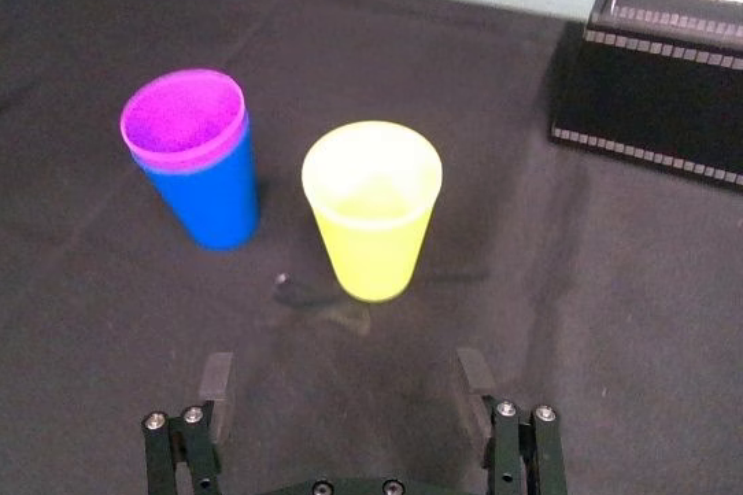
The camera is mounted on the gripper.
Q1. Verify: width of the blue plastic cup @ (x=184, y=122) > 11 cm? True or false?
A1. False

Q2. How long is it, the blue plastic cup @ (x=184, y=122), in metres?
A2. Estimated 0.102 m.

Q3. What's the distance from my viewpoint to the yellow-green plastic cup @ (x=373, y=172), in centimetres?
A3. Approximately 28.3 cm.

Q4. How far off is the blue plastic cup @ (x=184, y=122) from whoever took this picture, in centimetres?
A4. I'd estimate 31.1 cm.

